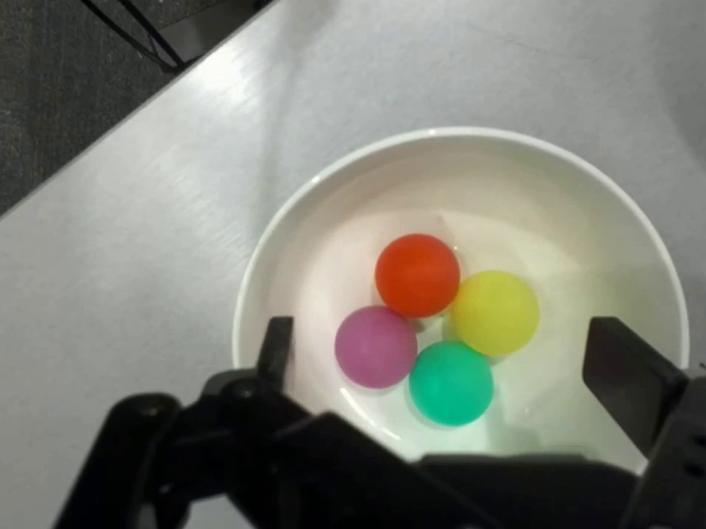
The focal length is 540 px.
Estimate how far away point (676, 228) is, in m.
0.267
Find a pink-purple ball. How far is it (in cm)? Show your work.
Pixel: (376, 347)
Opposite edges: (340, 326), (410, 370)
Apparent size = √((410 − 340)² + (370 − 326)²) = 83 px
True size ≈ 3.8 cm
Distance = focal length × true size ÷ apparent size = 540 × 3.8 ÷ 83 = 24.7 cm
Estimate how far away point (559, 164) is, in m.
0.203
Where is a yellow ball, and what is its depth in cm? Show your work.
Pixel: (495, 313)
Opposite edges: (457, 294), (534, 332)
Apparent size = √((534 − 457)² + (332 − 294)²) = 86 px
True size ≈ 3.7 cm
Distance = focal length × true size ÷ apparent size = 540 × 3.7 ÷ 86 = 23.2 cm
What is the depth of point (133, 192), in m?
0.293
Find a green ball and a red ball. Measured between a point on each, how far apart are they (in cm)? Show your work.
Green ball: at (451, 382), depth ≈ 23.7 cm
Red ball: at (416, 276), depth ≈ 24.0 cm
Difference in the image plane ≈ 4.9 cm
Depth difference = 24.0 − 23.7 = 0.3 cm
Distance = √(difference in the image plane² + depth difference²) = √(4.9² + 0.3²) = 4.9 cm
